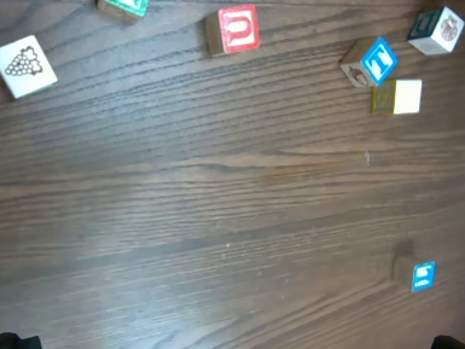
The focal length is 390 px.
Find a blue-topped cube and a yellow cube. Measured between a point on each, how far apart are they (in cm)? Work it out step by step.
Blue-topped cube: pixel (368, 62), depth ≈ 33.7 cm
Yellow cube: pixel (396, 100), depth ≈ 35.8 cm
Offset across the image ≈ 4.3 cm
Depth offset = 35.8 - 33.7 = 2.1 cm
Distance = sqrt(offset across the image^2 + depth offset^2) = sqrt(4.3^2 + 2.1^2) = 4.8 cm
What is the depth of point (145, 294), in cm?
35.5
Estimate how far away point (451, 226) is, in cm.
47.3
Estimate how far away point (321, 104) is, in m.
0.37
